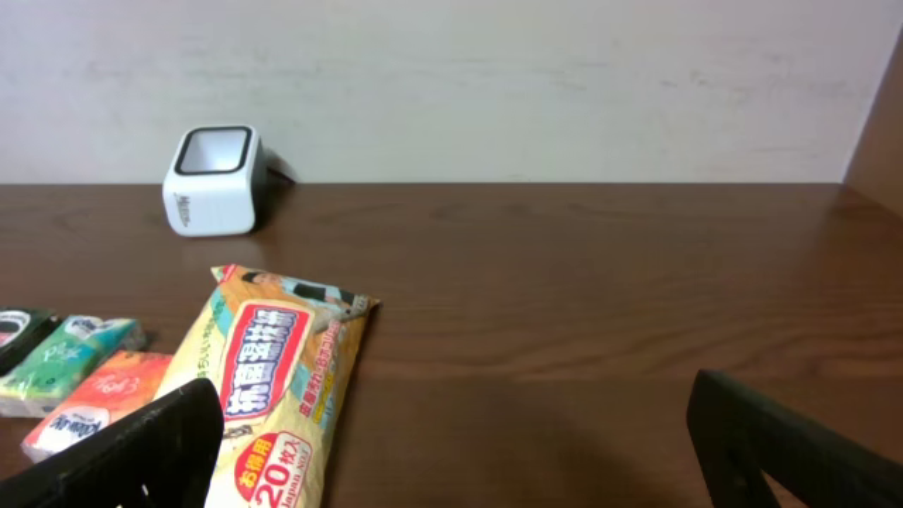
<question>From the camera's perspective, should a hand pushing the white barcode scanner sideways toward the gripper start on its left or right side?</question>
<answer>left</answer>
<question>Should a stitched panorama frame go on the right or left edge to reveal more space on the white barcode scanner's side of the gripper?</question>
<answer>left</answer>
